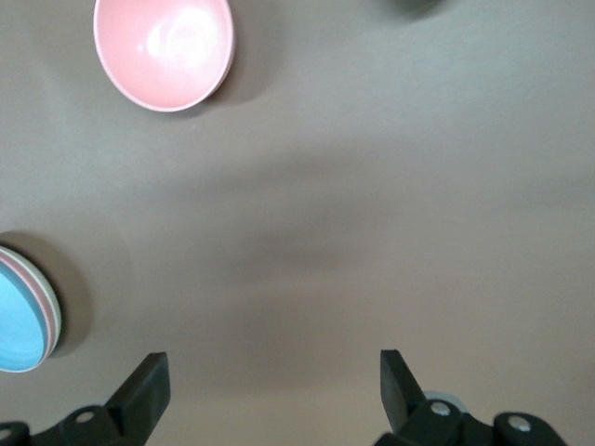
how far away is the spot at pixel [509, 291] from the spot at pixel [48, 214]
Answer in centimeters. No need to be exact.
57
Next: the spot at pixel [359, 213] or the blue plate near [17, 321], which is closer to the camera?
spot at pixel [359, 213]
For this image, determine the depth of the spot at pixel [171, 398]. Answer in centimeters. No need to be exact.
52
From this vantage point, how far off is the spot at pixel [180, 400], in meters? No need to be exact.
0.52
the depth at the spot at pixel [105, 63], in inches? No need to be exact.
14
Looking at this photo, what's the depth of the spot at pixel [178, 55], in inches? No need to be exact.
15
